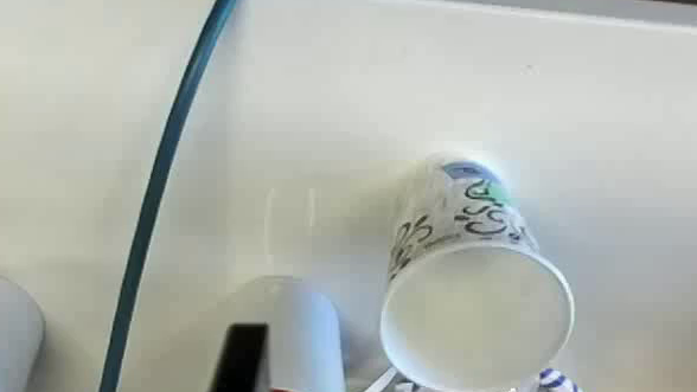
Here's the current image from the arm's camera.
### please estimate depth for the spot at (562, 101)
About 45.7 centimeters

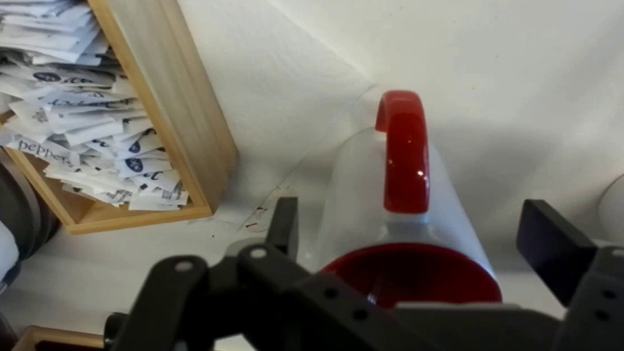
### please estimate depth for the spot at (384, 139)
About 22.9 centimeters

